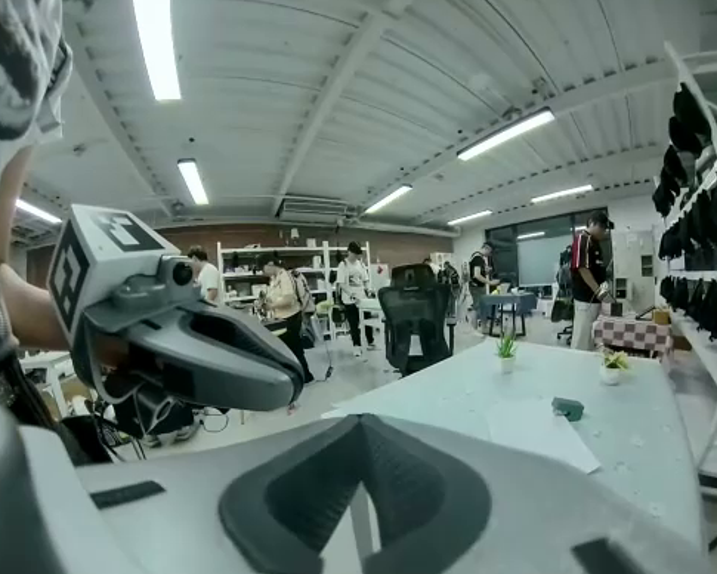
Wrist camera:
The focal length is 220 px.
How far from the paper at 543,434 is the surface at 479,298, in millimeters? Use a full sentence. The segment joining the surface at 479,298 and the paper at 543,434 has a length of 3539 millimeters.
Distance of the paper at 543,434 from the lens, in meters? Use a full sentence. The camera sees the paper at 543,434 at a depth of 0.262 meters.
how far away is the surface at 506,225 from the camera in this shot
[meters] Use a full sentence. From the viewpoint of this photo, the surface at 506,225 is 4.880 meters away.
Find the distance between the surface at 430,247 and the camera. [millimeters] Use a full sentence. The surface at 430,247 lies at roughly 5665 millimeters from the camera.
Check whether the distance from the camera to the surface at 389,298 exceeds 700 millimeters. Yes
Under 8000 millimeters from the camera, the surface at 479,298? Yes
